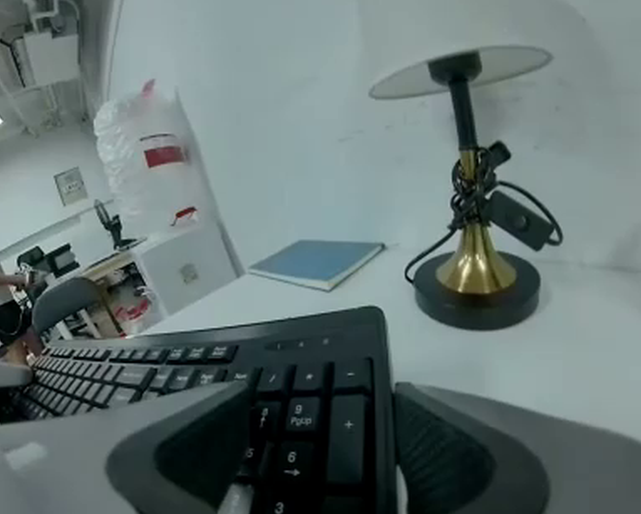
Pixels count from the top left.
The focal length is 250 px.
(1) From where this photo was taken, how far away is point 174,206, in centimetres? Digits only.
Solution: 78.7
(2) Say the depth of point 250,201. Use centimetres. Digits only.
Solution: 66.3
(3) Is point 387,148 less than 40 centimeters out from the lens? Write 1 for yes and 0 for no.
Solution: 1
